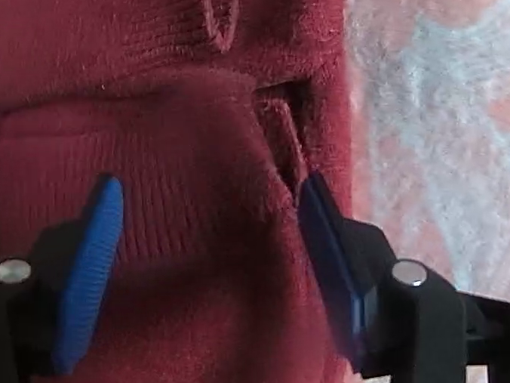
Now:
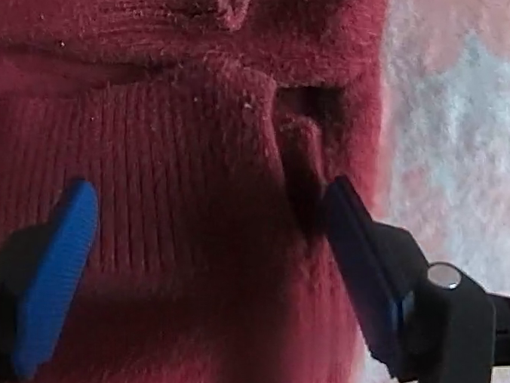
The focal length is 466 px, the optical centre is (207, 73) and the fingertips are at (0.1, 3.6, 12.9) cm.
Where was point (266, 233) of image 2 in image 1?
[262, 208]
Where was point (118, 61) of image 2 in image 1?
[145, 92]
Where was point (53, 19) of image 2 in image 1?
[92, 68]
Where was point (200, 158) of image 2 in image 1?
[204, 154]
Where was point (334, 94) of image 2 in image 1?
[305, 83]
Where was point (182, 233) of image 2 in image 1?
[194, 217]
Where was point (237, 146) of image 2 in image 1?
[231, 139]
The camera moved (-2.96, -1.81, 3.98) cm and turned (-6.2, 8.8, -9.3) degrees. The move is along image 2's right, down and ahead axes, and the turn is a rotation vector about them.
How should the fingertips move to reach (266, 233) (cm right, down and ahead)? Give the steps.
Match in image 1: (262, 208)
Lens distortion: small
Corrected for the turn = (262, 208) rotated by (6.2, -8.8, 9.3) degrees = (172, 156)
Parallax in x = 172 - 266 = -94 px
Pixels from centre = 172 - 207 = -35 px
Depth = (focal length * move right - pixels from centre * move ahead) / parallax = (466 * (-2.96) - (-35) * 3.98) / (-94) = (-1379.36 - (-139.3)) / (-94) = -1240.06 / (-94) = 13.2 cm
Right of the camera ~ 1.8 cm
Down from the camera ~ 4.8 cm
Offset = (right, down, depth) - fingertips = (1.8, 4.8, 13.2) - (0.1, 3.6, 12.9) = (1.7, 1.2, 0.3) cm
If I closed now, would that point be between the fingertips? maybe
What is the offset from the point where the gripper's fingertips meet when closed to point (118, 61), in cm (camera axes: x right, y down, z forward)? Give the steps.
Match in image 1: (145, 92)
Lens distortion: small
Corrected for the turn = (145, 92) rotated by (6.2, -8.8, 9.3) degrees = (72, 25)
Parallax in x = 72 - 118 = -46 px
Pixels from centre = 72 - 207 = -135 px
Depth = (focal length * move right - pixels from centre * move ahead) / parallax = (466 * (-2.96) - (-135) * 3.98) / (-46) = (-1379.36 - (-537.3)) / (-46) = -842.06 / (-46) = 18.3 cm
Right of the camera = (x - centre x) * depth / focal length = (118 - 207) * 18.3 / 466 = -3.5 cm
Down from the camera = (y - centre y) * depth / focal length = (61 - 73) * 18.3 / 466 = -0.5 cm
Offset = (right, down, depth) - fingertips = (-3.5, -0.5, 18.3) - (0.1, 3.6, 12.9) = (-3.6, -4.1, 5.4) cm
If I closed now, would that point be between the fingertips? no
